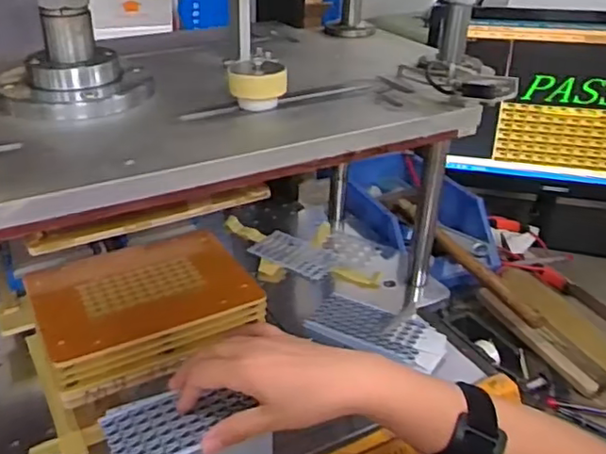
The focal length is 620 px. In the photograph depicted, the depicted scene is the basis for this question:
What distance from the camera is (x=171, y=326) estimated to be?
0.549 meters

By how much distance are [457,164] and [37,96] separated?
679mm

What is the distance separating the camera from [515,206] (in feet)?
3.556

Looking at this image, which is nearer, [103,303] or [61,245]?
[61,245]

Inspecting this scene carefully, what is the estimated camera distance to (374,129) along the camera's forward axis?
49.8 cm

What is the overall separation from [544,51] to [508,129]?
12.3 cm

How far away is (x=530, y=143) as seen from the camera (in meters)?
0.972

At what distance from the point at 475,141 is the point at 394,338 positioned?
473 millimetres

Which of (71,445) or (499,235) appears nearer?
(71,445)

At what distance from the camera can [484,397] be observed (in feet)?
1.497

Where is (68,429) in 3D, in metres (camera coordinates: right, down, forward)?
(-0.209, 0.181, 0.541)

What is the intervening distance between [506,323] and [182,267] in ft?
1.377

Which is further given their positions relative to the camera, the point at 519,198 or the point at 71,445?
the point at 519,198

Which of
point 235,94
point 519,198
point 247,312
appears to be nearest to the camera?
point 235,94

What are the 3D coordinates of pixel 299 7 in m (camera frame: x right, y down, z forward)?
(-0.005, -0.286, 0.804)

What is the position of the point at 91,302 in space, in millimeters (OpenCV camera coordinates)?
(-195, 70, 563)

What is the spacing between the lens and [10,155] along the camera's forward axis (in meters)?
0.426

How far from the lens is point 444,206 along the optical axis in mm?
937

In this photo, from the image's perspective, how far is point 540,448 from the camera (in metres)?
0.449

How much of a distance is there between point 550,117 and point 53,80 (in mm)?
732

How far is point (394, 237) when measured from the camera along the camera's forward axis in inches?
32.90

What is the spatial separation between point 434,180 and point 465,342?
0.180 metres

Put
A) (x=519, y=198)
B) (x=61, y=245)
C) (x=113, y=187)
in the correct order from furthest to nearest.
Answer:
(x=519, y=198)
(x=61, y=245)
(x=113, y=187)
